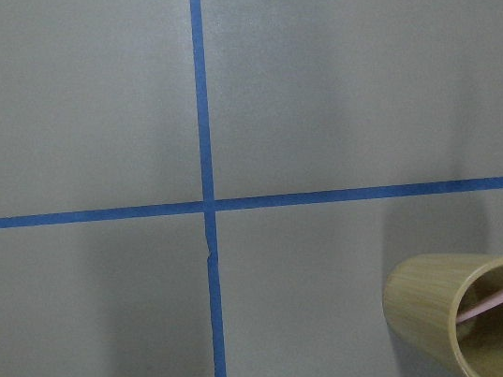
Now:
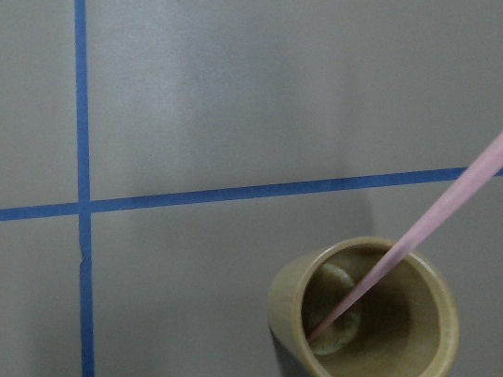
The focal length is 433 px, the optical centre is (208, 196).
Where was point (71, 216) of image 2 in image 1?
[197, 214]
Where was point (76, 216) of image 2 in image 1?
[201, 214]
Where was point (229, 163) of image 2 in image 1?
[347, 164]
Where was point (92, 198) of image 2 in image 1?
[216, 197]
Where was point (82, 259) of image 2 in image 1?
[210, 254]
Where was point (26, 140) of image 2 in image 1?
[153, 142]
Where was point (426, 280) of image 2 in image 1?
out of view
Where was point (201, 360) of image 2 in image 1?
[322, 348]
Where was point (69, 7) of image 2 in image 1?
[188, 11]
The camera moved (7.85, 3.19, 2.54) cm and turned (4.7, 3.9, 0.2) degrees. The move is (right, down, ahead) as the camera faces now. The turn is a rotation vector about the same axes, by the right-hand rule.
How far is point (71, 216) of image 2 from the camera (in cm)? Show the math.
Same point in image 1: (197, 214)
Lens distortion: small
Without the rotation = (197, 214) rotated by (-4.7, -3.9, -0.2) degrees = (167, 250)
Disparity in x = 167 - 71 = 96 px
Pixels from centre = 167 - 208 = -41 px
Depth = (focal length * move right - pixels from centre * move ahead) / disparity = (433 * 7.85 - (-41) * 2.54) / 96 = (3399.05 - (-104.14)) / 96 = 3503.19 / 96 = 36.5 cm
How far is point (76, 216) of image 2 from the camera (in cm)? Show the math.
Same point in image 1: (201, 214)
Lens distortion: small
Without the rotation = (201, 214) rotated by (-4.7, -3.9, -0.2) degrees = (171, 250)
Disparity in x = 171 - 76 = 95 px
Pixels from centre = 171 - 208 = -37 px
Depth = (focal length * move right - pixels from centre * move ahead) / disparity = (433 * 7.85 - (-37) * 2.54) / 95 = (3399.05 - (-93.98)) / 95 = 3493.03 / 95 = 36.8 cm
